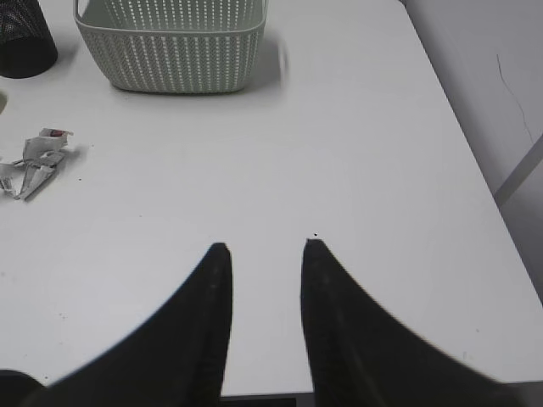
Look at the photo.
Going straight from the pen holder seen at (24, 38) to the waste paper seen at (33, 161) covers 174 millimeters.
The distance of the spot at (160, 336) from the basket seen at (174, 47) is about 412 millimeters.
The waste paper seen at (33, 161) appears at a camera distance of 407 millimeters.
The spot at (259, 171) and the spot at (11, 52) sit about 325 millimeters from each other.
The depth of the pen holder seen at (24, 38) is 483 millimeters.
The basket seen at (174, 47) sits 438 millimeters from the camera.
The estimated depth of the spot at (160, 336) from the camera is 74 millimeters.
Looking through the camera, the spot at (330, 100) is about 504 millimeters away.
